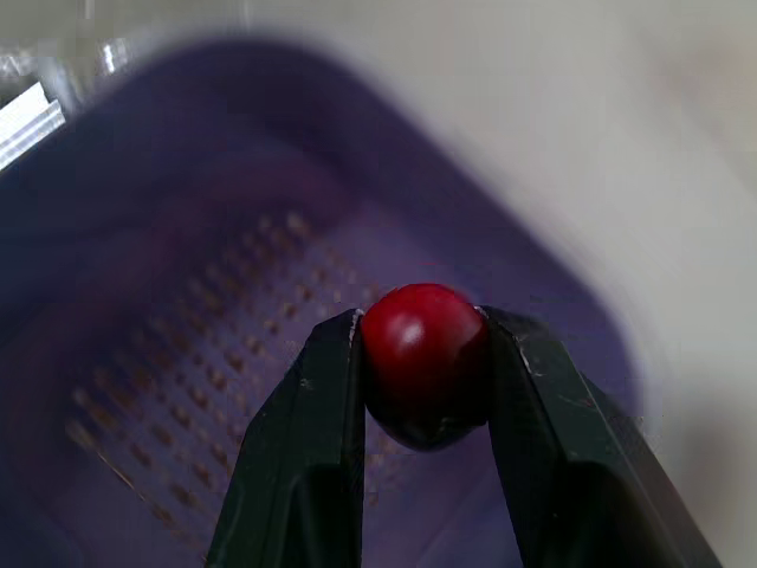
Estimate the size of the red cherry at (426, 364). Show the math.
Actual size ≈ 3.0 cm
Edges: (420, 284), (433, 449)
Apparent size = sqrt((433 - 420)^2 + (449 - 284)^2) = 166 px
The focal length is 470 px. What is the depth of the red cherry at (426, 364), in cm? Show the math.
Distance from the camera = focal length * actual size / apparent size = 470 * 3.0 / 166 = 8.5 cm
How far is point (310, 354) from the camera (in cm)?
7.5
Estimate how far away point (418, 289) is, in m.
0.09
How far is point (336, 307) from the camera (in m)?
0.16
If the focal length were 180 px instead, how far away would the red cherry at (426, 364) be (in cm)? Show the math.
Distance from the camera = focal length * actual size / apparent size = 180 * 3.0 / 166 = 3.3 cm
